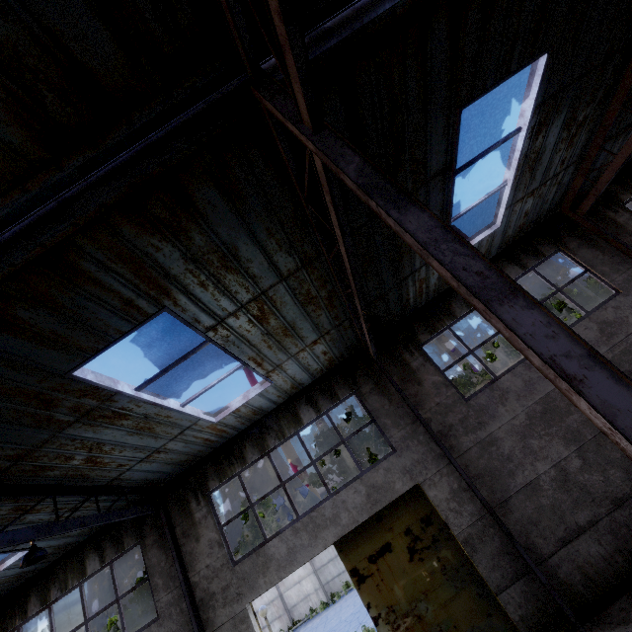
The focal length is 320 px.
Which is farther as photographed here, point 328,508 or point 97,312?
point 328,508

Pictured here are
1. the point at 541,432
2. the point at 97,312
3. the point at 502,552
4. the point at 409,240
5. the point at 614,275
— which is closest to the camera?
the point at 409,240

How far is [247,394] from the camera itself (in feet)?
29.5

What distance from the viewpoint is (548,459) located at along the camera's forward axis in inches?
317

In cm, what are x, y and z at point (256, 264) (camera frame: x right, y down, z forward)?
(-106, -92, 563)

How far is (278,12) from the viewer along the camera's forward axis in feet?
7.03

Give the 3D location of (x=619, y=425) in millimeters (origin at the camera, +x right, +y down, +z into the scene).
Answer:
(1497, 538, 1558)

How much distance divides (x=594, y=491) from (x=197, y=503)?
10.7 metres

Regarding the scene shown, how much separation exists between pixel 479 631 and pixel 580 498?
153 inches

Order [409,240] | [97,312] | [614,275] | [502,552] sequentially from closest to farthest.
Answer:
[409,240] < [97,312] < [502,552] < [614,275]

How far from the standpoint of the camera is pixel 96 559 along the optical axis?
9.73 metres

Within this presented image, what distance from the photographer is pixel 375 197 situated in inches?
97.1

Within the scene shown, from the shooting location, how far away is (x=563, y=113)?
7.01 m

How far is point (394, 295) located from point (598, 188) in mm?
6651

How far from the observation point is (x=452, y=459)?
328 inches

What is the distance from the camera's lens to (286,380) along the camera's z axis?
9.38 meters

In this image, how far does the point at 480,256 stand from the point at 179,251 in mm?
4125

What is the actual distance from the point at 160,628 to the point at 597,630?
10.5 metres

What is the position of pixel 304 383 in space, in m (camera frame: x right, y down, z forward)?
(-0.36, 2.17, 10.13)

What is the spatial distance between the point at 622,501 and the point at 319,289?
8.66m

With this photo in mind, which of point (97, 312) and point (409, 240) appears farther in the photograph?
point (97, 312)

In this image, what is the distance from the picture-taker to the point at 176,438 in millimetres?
8531

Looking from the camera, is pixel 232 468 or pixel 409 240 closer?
pixel 409 240
